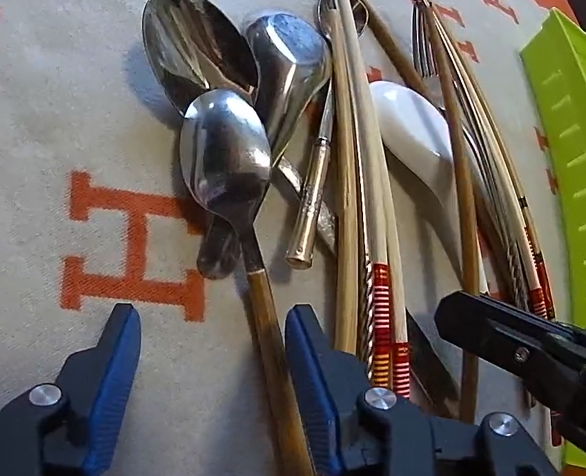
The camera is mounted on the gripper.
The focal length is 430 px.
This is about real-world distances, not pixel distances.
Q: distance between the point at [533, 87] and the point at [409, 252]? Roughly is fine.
19 centimetres.

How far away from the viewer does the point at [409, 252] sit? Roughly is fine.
17 centimetres.

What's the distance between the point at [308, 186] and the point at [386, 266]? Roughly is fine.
4 centimetres.

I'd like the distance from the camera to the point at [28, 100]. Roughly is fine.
12 centimetres.

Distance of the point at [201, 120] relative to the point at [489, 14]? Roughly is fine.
26 centimetres.

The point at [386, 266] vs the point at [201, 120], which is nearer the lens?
The point at [201, 120].

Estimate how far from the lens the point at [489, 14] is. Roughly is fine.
26 centimetres.

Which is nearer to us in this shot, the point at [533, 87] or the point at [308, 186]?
The point at [308, 186].

